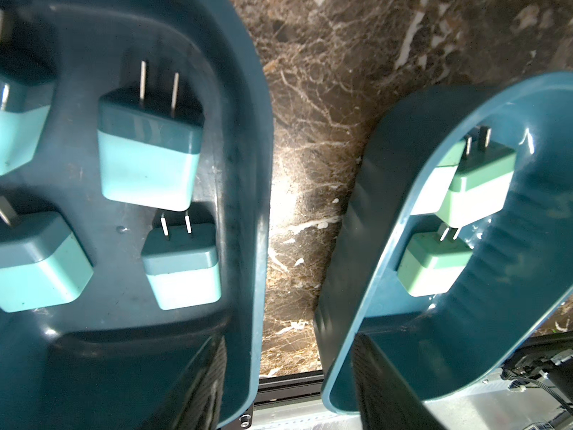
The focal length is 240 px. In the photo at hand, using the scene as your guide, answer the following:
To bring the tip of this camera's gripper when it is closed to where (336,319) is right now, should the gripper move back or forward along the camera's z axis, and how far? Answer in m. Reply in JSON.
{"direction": "forward", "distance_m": 0.069}

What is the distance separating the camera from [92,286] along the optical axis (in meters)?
0.168

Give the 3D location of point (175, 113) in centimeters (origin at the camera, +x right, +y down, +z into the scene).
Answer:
(-5.0, -4.3, 10.8)

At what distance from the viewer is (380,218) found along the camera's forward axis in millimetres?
120

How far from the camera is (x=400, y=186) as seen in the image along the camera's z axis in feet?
0.347

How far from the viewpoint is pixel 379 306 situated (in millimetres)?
244

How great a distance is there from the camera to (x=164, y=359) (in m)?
0.196

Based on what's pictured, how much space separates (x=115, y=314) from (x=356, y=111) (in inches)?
8.64

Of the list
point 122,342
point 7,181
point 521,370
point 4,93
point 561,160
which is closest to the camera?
point 4,93

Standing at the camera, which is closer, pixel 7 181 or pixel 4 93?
pixel 4 93

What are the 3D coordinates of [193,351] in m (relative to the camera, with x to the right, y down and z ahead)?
(-0.077, 0.106, 0.203)

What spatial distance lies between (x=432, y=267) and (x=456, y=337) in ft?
0.351

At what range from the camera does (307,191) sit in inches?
6.47

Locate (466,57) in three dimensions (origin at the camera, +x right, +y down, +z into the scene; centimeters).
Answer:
(10.6, -8.7, 13.9)

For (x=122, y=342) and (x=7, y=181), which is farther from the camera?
(x=122, y=342)

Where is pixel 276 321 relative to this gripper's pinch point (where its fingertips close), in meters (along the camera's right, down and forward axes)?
(-0.010, 0.045, 0.133)

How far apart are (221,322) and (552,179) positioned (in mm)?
262

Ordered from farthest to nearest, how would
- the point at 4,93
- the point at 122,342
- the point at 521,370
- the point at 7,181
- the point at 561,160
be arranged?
1. the point at 521,370
2. the point at 122,342
3. the point at 561,160
4. the point at 7,181
5. the point at 4,93

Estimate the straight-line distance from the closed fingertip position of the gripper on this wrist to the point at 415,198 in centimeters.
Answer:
7.6

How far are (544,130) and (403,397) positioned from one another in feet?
0.609

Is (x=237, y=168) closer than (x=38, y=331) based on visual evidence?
Yes

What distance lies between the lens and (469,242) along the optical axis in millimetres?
213

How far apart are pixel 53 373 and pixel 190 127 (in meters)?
0.201

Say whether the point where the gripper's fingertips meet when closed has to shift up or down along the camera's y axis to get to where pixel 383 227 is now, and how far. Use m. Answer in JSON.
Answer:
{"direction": "up", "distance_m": 0.043}

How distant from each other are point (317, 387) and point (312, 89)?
32.5 cm

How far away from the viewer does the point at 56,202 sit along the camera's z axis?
0.136 m

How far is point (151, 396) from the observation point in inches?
6.98
